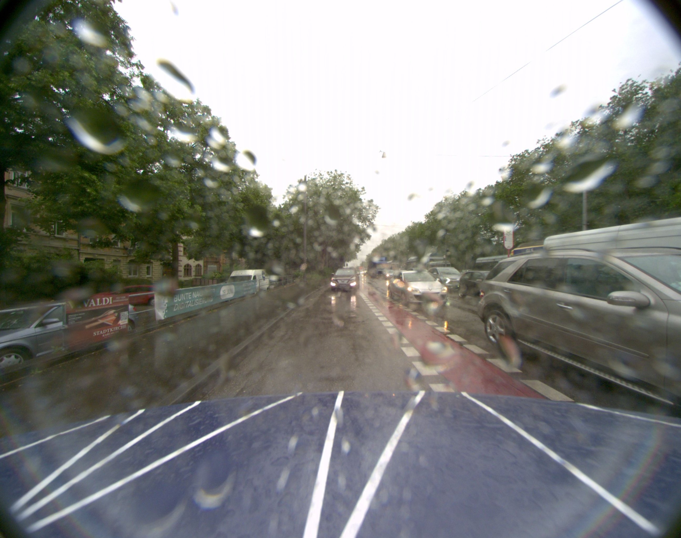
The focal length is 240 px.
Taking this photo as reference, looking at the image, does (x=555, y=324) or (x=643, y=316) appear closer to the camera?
(x=643, y=316)

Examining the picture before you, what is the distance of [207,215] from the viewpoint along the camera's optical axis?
18.9m

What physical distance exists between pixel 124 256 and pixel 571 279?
39.9 metres

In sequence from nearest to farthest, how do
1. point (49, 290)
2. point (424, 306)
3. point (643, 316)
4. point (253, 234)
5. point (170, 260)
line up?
point (643, 316) < point (424, 306) < point (49, 290) < point (170, 260) < point (253, 234)

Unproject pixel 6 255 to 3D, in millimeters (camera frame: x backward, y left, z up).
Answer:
(-8663, 12128, 577)

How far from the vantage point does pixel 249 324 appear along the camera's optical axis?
7054 mm

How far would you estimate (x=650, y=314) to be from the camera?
2302mm

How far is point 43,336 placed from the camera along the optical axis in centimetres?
522

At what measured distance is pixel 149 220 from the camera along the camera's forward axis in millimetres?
10406

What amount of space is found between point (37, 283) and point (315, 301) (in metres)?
17.9

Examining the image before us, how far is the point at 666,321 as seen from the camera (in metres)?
2.19

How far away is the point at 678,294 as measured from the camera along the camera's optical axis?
3169 mm

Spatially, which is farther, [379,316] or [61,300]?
[61,300]

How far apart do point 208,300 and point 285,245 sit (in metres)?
48.4

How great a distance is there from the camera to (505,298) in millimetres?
4215

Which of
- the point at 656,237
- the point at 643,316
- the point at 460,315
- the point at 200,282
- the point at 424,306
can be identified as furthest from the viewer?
the point at 200,282

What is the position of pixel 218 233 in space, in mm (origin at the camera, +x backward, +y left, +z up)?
(-19594, 10111, 3097)

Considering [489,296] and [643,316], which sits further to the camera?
[489,296]

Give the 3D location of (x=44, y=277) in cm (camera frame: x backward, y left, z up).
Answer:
(-1515, 1881, -38)

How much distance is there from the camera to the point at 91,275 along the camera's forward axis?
59.1 ft

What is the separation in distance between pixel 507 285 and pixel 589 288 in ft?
3.95

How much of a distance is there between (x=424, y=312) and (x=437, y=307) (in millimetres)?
1020

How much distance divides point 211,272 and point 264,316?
1756 inches
